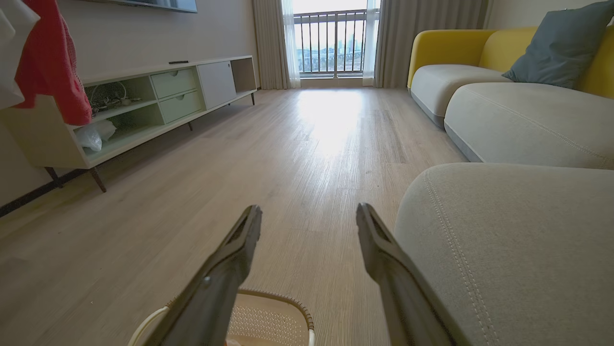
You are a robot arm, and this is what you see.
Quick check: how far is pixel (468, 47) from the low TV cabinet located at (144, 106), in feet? 9.3 ft
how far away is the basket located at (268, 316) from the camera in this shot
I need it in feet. 1.5 ft
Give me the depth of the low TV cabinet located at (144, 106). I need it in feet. 4.4 ft
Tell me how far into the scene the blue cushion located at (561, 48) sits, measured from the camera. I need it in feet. 3.8 ft
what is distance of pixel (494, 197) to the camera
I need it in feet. 1.2 ft
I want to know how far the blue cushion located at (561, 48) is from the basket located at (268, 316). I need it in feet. 5.9 ft
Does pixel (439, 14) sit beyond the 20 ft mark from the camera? Nope
